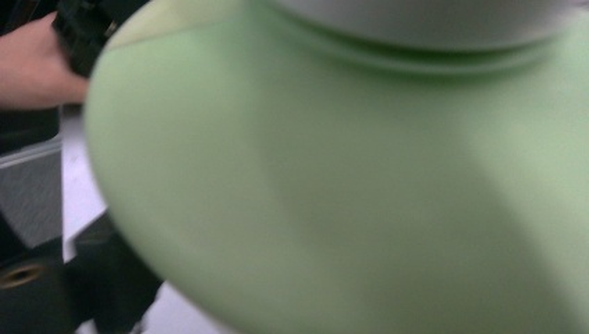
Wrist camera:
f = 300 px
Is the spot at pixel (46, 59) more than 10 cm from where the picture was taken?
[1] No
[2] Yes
[2] Yes
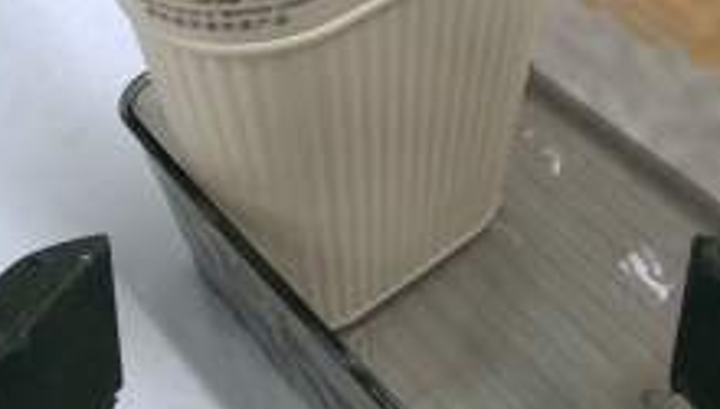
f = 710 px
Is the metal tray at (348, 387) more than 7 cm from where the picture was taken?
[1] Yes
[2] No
[1] Yes
